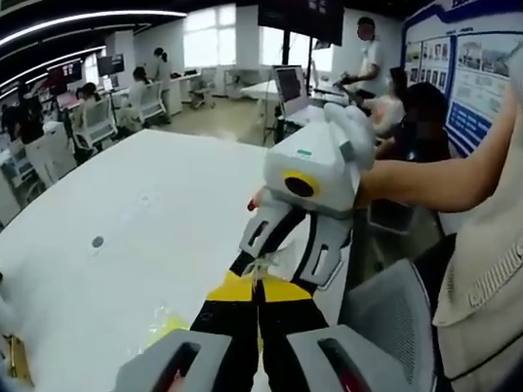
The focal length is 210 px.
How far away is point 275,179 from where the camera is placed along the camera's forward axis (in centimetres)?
15.4

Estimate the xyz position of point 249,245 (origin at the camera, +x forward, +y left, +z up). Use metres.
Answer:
(0.183, 0.011, -0.045)

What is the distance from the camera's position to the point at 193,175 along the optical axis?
0.691 m

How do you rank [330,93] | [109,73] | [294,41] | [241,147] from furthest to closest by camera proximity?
[294,41]
[109,73]
[330,93]
[241,147]

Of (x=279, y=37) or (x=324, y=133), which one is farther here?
(x=279, y=37)

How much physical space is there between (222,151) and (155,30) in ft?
21.140

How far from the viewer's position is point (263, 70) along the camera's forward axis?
422.5cm

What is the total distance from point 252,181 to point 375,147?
555 millimetres

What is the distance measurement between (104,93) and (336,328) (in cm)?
395.0

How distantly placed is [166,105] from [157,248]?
3.739 m

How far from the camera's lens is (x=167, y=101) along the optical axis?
3.257 metres

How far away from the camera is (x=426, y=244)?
1.336 m

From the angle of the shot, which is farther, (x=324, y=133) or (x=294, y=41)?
(x=294, y=41)

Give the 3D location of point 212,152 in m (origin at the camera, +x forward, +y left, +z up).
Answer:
(0.833, 0.202, 0.180)

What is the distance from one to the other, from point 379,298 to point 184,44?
6295 millimetres

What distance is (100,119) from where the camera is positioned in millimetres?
1899

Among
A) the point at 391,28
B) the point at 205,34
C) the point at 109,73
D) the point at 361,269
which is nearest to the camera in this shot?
the point at 361,269

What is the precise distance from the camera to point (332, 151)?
5.08 inches

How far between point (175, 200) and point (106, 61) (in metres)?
3.603

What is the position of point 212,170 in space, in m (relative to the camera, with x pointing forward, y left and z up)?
(0.726, 0.174, 0.092)

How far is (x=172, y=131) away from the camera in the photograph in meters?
3.173

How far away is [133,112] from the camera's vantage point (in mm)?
2443

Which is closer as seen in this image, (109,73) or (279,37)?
(109,73)
